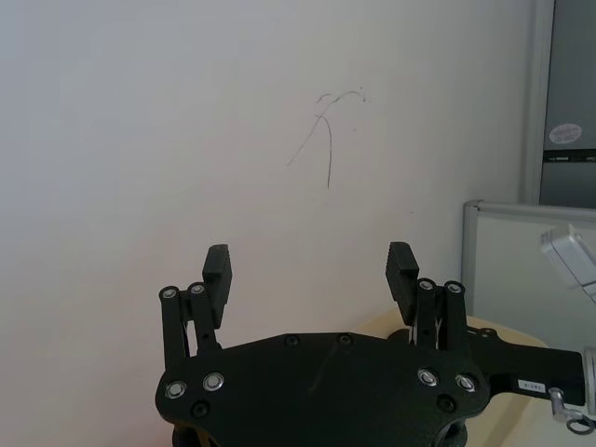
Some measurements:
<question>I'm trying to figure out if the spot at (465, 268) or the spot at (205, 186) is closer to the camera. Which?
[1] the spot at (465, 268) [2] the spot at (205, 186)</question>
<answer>[2] the spot at (205, 186)</answer>
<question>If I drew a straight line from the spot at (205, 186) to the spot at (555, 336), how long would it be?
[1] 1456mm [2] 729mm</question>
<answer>[2] 729mm</answer>
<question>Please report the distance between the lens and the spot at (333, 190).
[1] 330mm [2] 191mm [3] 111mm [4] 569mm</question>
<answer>[4] 569mm</answer>
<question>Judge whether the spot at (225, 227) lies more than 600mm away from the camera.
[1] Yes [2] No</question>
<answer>[2] No</answer>
